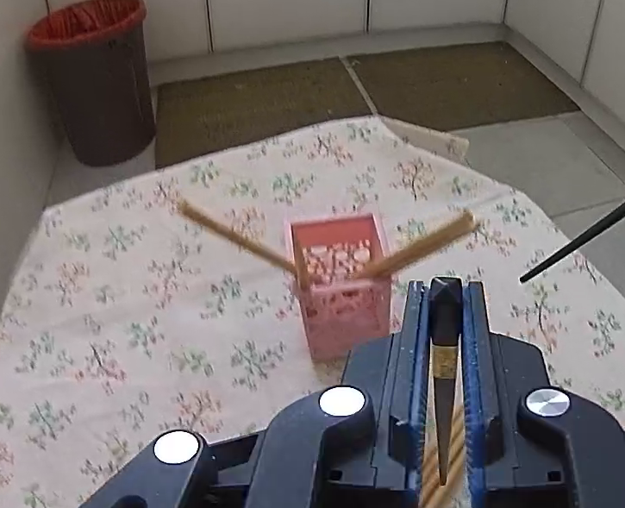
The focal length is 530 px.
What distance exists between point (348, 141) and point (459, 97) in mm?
674

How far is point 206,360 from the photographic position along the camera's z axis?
455 mm

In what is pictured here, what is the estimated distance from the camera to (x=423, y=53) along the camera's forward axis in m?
1.350

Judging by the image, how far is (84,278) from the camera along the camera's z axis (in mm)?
525

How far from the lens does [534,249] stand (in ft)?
1.673

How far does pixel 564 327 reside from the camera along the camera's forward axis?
44.2 centimetres

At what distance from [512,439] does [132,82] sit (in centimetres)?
106.9

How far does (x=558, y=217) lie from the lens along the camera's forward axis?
898 millimetres

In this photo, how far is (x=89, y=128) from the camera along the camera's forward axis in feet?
3.322

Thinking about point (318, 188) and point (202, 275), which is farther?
point (318, 188)

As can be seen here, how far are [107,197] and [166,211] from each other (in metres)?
0.087

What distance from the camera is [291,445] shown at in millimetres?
75

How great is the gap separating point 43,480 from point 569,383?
450 mm

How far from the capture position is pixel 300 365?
44.6cm

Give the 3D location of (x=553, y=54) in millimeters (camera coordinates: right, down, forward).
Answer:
(576, -481, 1128)

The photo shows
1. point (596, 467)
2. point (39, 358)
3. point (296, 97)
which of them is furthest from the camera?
point (296, 97)

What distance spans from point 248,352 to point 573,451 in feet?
1.336

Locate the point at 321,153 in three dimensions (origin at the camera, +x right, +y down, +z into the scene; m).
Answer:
(0.010, -0.117, 0.619)

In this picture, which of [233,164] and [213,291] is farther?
[233,164]

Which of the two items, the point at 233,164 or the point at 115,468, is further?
the point at 233,164

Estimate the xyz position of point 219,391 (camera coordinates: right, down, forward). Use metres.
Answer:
(-0.081, 0.115, 0.433)

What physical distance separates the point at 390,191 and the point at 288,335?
0.213m

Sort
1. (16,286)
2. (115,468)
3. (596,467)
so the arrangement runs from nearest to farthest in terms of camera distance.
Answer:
(596,467) < (115,468) < (16,286)
